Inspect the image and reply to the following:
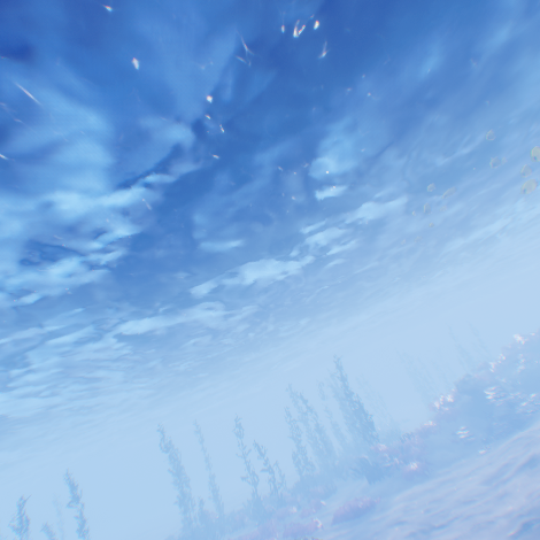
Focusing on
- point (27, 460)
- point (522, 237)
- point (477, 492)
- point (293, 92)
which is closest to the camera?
point (293, 92)

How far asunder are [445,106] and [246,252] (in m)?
9.31

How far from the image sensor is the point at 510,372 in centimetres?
2845

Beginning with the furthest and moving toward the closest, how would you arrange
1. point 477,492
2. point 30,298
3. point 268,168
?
1. point 477,492
2. point 30,298
3. point 268,168

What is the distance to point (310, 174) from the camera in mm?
13075

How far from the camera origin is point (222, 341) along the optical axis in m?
29.3

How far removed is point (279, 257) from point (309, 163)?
22.7ft

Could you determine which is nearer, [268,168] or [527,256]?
[268,168]

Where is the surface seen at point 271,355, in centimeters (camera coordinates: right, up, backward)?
(15, -1027, -4419)

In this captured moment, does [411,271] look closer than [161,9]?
No

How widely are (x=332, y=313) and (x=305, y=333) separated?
5459 mm

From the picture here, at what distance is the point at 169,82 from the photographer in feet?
25.8

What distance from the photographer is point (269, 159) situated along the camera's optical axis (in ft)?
37.6

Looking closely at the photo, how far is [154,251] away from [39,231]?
399 centimetres

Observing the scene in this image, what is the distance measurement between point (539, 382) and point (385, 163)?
21.6 metres

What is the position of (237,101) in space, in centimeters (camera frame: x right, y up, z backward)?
(-81, 413, -903)

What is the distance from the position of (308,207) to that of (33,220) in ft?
31.8

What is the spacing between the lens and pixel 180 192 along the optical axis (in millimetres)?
11203

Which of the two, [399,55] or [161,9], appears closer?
[161,9]

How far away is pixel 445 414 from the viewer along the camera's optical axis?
25221 millimetres

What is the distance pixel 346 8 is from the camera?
26.3 feet

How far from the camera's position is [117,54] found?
695 centimetres

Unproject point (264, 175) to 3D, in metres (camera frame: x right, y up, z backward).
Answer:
(-0.19, 3.12, -12.09)
